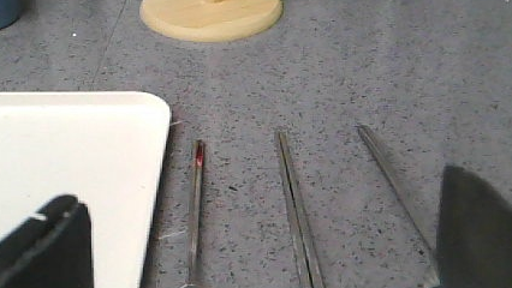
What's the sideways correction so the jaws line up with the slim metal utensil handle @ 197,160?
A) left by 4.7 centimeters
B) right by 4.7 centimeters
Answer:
A
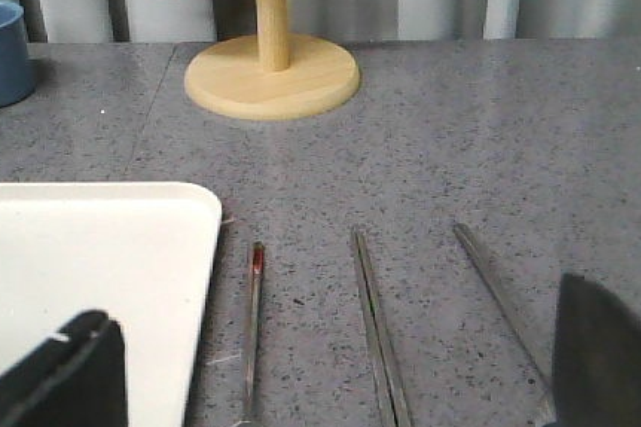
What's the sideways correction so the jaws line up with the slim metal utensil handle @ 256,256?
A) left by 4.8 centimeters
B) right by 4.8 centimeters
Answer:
A
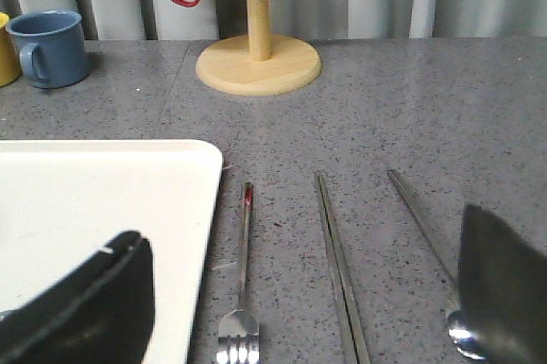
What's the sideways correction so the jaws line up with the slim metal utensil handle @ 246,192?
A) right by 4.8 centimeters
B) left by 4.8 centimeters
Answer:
B
